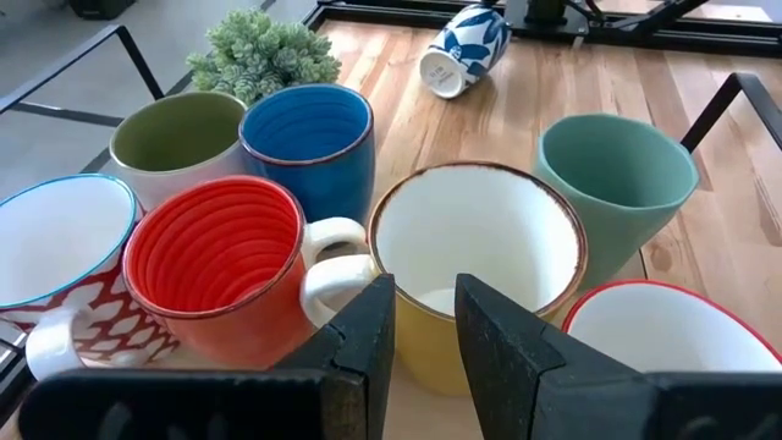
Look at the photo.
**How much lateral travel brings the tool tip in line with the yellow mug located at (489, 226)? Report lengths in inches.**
Roughly 1.6 in right.

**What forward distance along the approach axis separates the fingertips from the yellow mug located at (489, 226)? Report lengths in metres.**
Still 0.099 m.

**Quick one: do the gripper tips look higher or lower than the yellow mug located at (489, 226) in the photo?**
In the photo, the gripper tips appear lower than the yellow mug located at (489, 226).

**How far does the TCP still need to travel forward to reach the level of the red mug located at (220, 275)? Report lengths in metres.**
Still 0.118 m.

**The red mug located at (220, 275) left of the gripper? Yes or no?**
Yes

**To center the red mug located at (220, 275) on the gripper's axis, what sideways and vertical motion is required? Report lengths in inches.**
You'd move 4.6 in left and 2.2 in down.

